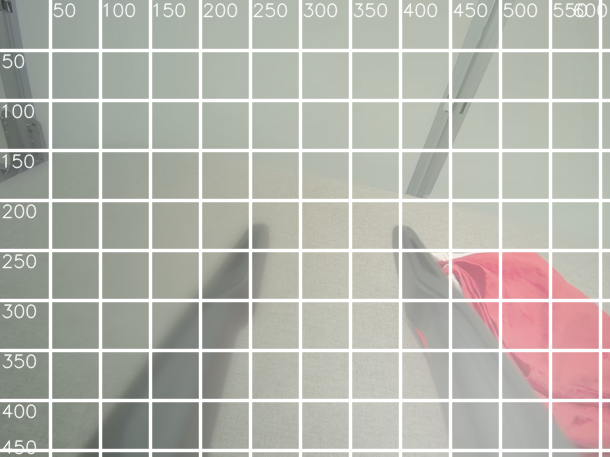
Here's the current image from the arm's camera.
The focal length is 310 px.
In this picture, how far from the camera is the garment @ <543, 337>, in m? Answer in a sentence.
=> It's roughly 0.209 m from the lens.
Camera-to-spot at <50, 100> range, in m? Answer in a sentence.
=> It's 0.756 m away.
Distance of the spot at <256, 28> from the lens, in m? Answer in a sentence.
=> Its depth is about 0.638 m.
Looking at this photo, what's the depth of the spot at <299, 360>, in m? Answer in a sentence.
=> The depth is 0.216 m.
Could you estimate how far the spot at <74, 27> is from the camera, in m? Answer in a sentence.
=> The spot at <74, 27> sits about 0.661 m away.
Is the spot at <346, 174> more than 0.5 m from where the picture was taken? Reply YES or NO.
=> YES
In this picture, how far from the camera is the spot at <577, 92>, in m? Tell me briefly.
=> Depth: 0.652 m.
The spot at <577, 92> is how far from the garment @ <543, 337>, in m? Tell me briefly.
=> ~0.751 m
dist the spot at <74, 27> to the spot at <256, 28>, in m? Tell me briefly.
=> Estimated: 0.403 m.
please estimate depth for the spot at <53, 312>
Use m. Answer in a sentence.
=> I'd say 0.216 m.
